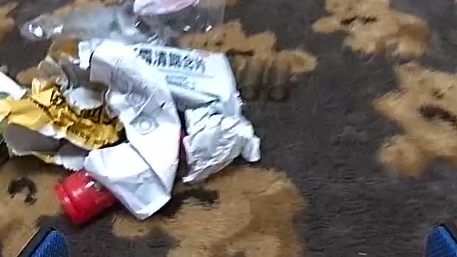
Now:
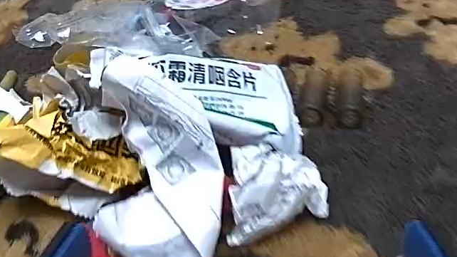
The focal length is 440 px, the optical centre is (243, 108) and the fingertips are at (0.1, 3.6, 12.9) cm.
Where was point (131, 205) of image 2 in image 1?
[112, 150]
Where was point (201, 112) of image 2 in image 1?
[164, 83]
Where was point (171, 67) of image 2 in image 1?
[141, 54]
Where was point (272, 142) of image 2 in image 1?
[216, 107]
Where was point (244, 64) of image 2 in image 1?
[197, 52]
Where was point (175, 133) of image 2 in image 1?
[145, 97]
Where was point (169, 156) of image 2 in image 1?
[140, 115]
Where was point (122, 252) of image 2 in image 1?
[106, 184]
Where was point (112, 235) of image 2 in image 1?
[99, 170]
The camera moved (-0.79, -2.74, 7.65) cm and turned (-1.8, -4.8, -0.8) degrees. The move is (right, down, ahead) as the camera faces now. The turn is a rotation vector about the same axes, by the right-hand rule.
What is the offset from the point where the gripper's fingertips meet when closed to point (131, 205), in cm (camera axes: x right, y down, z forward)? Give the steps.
In image 1: (112, 150)
Lens distortion: small
Without the rotation = (112, 150) rotated by (1.8, 4.8, 0.8) degrees = (151, 134)
Disparity in y = 134 - 205 = -71 px
Pixels from centre = 134 - 108 = 26 px
Depth = (focal length * move down - pixels from centre * move ahead) / disparity = (440 * (-2.74) - 26 * 7.65) / (-71) = (-1205.6 - 198.9) / (-71) = -1404.5 / (-71) = 19.8 cm
Right of the camera ~ -5.3 cm
Down from the camera ~ 4.5 cm
From the fingertips = (right, down, depth) - fingertips = (-5.3, 4.5, 19.8) - (0.1, 3.6, 12.9) = (-5.4, 0.9, 6.9) cm
Between the fingers? no
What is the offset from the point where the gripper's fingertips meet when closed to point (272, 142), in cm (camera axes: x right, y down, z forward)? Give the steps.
In image 1: (216, 107)
Lens distortion: small
Without the rotation = (216, 107) rotated by (1.8, 4.8, 0.8) degrees = (253, 93)
Disparity in y = 93 - 142 = -49 px
Pixels from centre = 93 - 108 = -15 px
Depth = (focal length * move down - pixels from centre * move ahead) / disparity = (440 * (-2.74) - (-15) * 7.65) / (-49) = (-1205.6 - (-114.75)) / (-49) = -1090.85 / (-49) = 22.3 cm
Right of the camera = (x - centre x) * depth / focal length = (272 - 243) * 22.3 / 440 = 1.5 cm
Down from the camera = (y - centre y) * depth / focal length = (142 - 108) * 22.3 / 440 = 1.7 cm
From the fingertips = (right, down, depth) - fingertips = (1.5, 1.7, 22.3) - (0.1, 3.6, 12.9) = (1.4, -1.9, 9.4) cm
Between the fingers? no
